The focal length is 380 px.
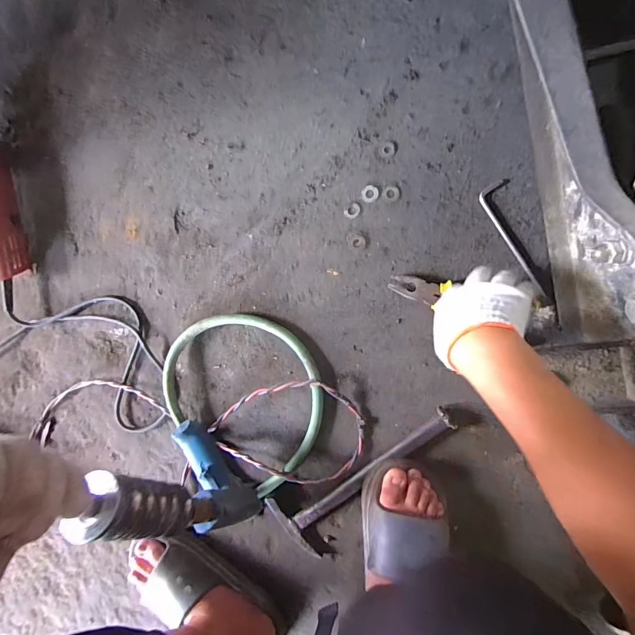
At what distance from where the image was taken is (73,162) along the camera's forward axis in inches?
23.75

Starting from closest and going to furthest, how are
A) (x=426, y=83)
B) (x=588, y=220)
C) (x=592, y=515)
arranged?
(x=592, y=515)
(x=588, y=220)
(x=426, y=83)

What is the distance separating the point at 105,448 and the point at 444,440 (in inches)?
21.69

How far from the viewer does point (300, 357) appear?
575 millimetres

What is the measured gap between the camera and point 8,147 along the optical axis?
0.597 metres

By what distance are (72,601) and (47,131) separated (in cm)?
80.3

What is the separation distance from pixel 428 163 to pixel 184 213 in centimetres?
36.5

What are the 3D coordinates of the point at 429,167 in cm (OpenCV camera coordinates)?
(15.5, -20.7, 53.0)

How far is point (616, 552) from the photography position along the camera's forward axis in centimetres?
28.3

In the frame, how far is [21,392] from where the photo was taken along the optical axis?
0.667 metres

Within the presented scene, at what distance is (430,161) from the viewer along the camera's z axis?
52.8 centimetres

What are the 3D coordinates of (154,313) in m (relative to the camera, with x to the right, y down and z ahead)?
(-0.259, -0.007, 0.610)

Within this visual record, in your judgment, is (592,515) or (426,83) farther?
(426,83)

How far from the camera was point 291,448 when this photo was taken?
0.592 metres

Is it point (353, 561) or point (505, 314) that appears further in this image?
point (353, 561)

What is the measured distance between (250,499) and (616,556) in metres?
0.477

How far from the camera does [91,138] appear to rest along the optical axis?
0.594 m

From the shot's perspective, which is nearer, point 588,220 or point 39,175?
point 588,220

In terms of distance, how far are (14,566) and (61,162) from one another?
2.364ft

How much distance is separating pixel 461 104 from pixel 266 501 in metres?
0.636

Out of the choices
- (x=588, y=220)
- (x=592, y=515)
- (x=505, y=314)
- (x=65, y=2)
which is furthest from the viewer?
(x=65, y=2)

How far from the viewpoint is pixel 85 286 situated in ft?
2.037

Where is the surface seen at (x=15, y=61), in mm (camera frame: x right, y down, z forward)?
(-479, -406, 608)
